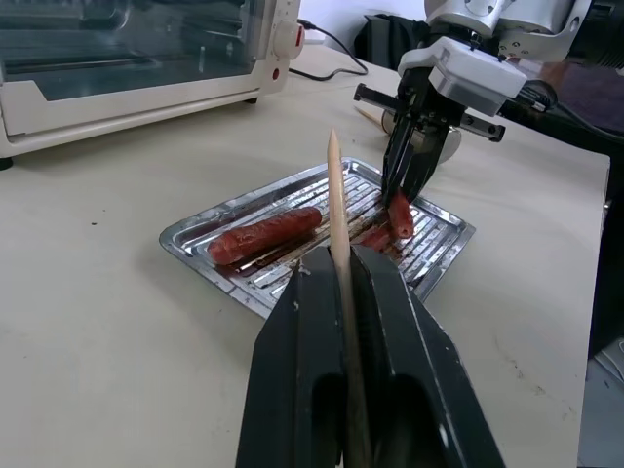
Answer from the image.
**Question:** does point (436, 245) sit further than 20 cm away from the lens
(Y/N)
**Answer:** Y

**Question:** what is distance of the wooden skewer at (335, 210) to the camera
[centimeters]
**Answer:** 11.1 cm

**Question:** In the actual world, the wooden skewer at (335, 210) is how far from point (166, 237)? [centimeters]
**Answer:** 13.6 cm

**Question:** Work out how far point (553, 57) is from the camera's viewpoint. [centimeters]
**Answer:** 27.4 cm

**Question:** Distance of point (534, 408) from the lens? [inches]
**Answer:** 7.7 in

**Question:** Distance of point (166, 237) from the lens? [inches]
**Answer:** 8.5 in

